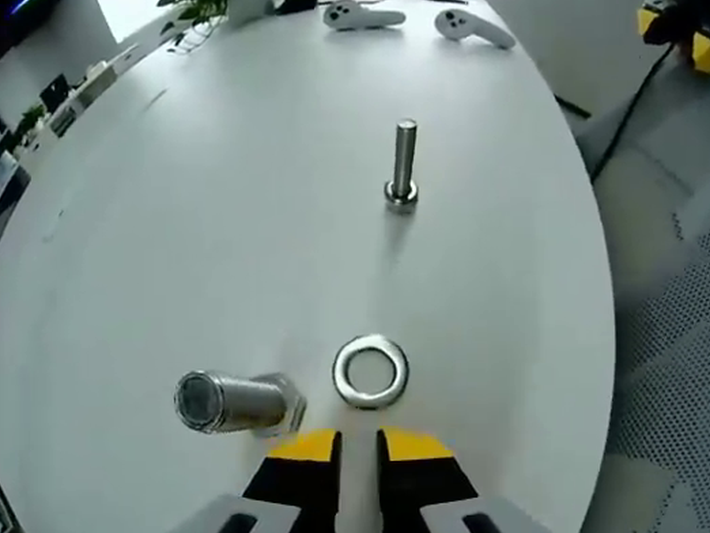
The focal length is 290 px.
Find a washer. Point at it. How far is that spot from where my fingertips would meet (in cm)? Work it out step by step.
Where the fingertips would meet: pixel (348, 413), depth ≈ 12.4 cm
Washer: pixel (373, 341), depth ≈ 14.0 cm
Ahead = object depth - fingertip depth = 14.0 - 12.4 = 1.6 cm
Right of the fingertips ≈ 1.2 cm
Down from the fingertips ≈ -3.1 cm
Straight-line distance = √(ahead² + right² + down²) = √(1.6² + 1.2² + (-3.1)²) = 3.7 cm
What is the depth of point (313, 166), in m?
0.186
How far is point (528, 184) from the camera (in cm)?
17.1
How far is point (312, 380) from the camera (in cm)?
13.8
